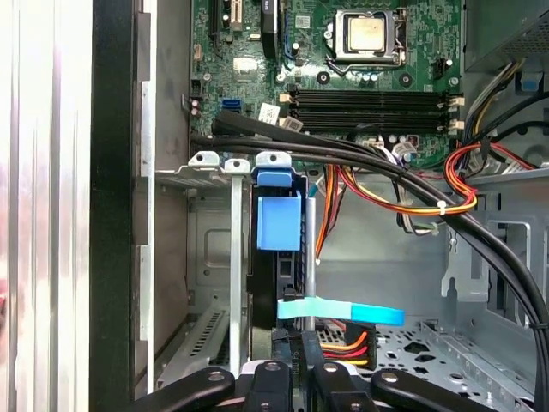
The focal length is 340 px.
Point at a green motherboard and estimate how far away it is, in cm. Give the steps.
Location: (433, 25)
Endpoints: (192, 67), (459, 67)
Size in pixels = 459 - 192 = 267 px
Real size: about 24.5 cm
Distance = focal length * real size / size in pixels = 340 * 24.5 / 267 = 31.2 cm
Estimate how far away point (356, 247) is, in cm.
32.6
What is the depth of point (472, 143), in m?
0.292
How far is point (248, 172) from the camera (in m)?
0.166
